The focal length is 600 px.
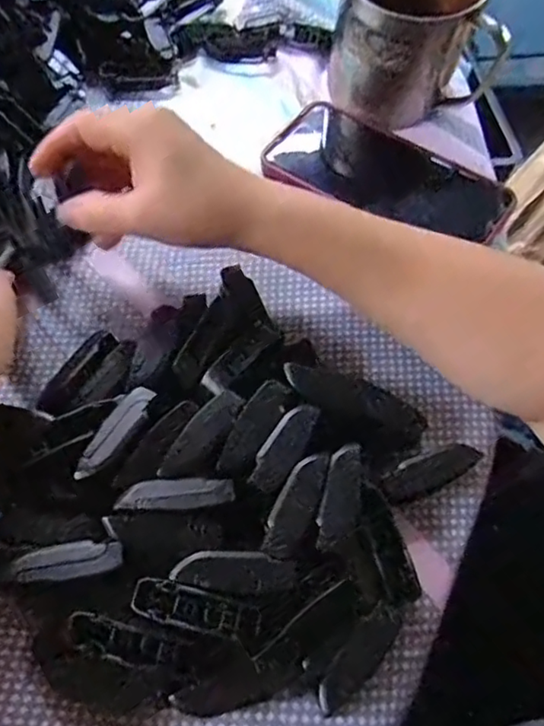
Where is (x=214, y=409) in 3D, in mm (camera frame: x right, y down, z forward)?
(-29, 23, 297)

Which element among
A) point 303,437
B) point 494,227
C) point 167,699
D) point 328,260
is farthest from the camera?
point 494,227

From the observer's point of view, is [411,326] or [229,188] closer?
[229,188]

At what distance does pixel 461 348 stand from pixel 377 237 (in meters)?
0.075

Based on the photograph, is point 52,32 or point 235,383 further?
point 52,32

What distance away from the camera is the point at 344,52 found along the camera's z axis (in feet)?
1.420

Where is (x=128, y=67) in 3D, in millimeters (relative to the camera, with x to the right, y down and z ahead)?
(-108, -221, 458)

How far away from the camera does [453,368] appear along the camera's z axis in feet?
1.118

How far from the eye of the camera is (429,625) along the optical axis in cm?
28.9

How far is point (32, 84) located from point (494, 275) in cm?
32.9

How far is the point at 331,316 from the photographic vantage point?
369 mm

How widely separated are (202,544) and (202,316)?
12.0 centimetres

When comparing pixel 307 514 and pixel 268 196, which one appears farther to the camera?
pixel 268 196

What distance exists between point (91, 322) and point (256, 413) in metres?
0.125

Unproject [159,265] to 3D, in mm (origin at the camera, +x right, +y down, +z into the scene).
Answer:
(-71, -60, 378)

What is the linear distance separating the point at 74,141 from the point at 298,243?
127mm

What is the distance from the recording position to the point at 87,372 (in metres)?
0.321

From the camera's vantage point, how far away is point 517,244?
1.061 metres

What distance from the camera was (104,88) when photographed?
0.451 metres

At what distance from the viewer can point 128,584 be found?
0.853 feet

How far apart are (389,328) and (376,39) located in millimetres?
199

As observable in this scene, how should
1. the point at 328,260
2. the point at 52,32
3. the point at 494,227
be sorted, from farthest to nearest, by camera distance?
the point at 52,32, the point at 494,227, the point at 328,260

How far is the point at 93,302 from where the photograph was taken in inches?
14.32
